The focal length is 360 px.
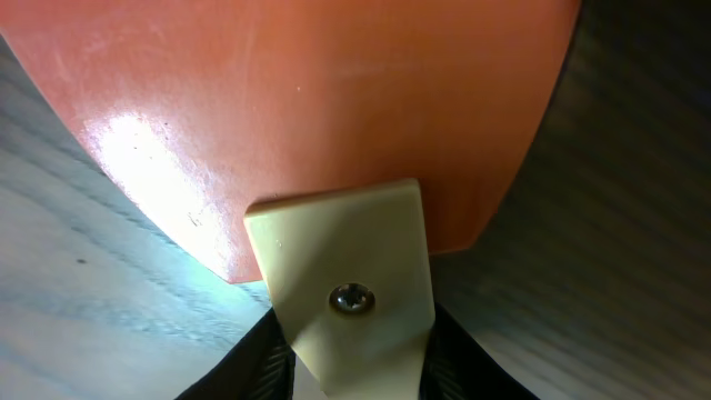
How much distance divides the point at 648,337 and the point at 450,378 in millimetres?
68

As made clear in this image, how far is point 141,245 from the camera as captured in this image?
0.097 metres

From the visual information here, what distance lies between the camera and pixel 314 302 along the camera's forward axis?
0.257 feet

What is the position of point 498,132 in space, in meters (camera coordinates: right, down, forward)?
(0.030, -0.013, 0.074)

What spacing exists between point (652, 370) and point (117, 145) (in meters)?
0.146

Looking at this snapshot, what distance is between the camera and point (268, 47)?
0.068 m

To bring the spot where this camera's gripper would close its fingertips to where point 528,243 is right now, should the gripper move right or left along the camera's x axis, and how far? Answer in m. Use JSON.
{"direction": "right", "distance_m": 0.042}

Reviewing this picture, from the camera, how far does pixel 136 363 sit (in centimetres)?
11.6

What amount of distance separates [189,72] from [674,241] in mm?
112

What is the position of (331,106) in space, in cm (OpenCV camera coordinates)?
(-0.4, -1.8, 7.1)

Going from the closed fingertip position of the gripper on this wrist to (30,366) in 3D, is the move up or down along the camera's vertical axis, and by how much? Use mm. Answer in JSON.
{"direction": "down", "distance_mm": 22}

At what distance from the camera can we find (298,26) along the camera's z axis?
66 millimetres

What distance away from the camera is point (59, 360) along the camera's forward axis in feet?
0.391

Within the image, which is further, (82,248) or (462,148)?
(82,248)

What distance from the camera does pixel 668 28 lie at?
66 mm

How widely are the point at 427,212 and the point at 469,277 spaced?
0.023 meters

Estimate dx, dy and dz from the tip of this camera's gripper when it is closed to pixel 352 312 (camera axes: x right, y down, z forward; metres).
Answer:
(0.000, -0.009, -0.014)

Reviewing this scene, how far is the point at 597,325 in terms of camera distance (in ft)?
0.302

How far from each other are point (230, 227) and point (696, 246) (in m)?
0.106

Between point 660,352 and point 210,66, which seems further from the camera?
point 660,352

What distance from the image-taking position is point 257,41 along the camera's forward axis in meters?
0.068

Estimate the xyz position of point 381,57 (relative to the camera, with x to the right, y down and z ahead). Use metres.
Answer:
(0.006, -0.027, 0.068)

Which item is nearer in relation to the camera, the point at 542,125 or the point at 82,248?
the point at 542,125

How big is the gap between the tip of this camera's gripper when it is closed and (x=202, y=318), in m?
0.045
